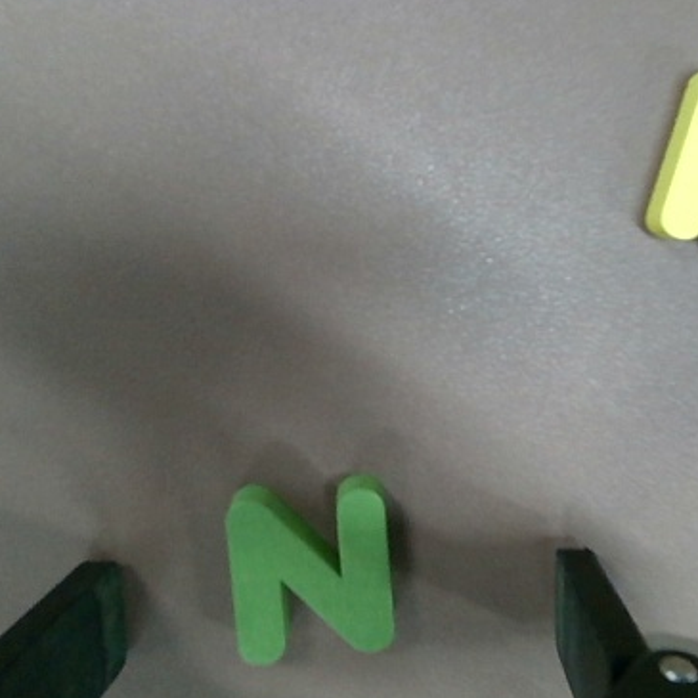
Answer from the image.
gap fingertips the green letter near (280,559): 0.033 metres
